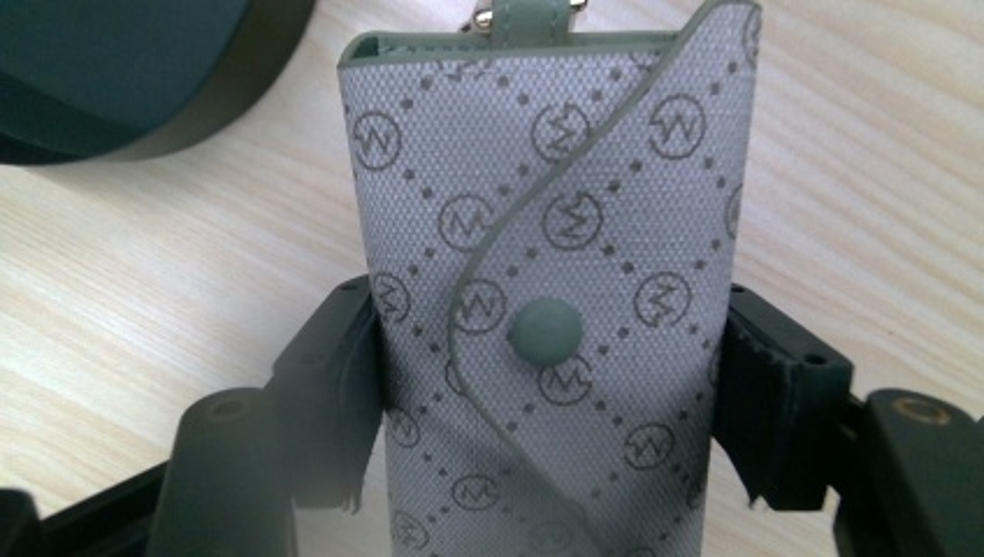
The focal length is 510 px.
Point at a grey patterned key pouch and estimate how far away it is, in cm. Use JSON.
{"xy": [548, 140], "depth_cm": 6.9}
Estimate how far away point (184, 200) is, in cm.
16.1
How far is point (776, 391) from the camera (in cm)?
7.0
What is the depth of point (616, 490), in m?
0.082
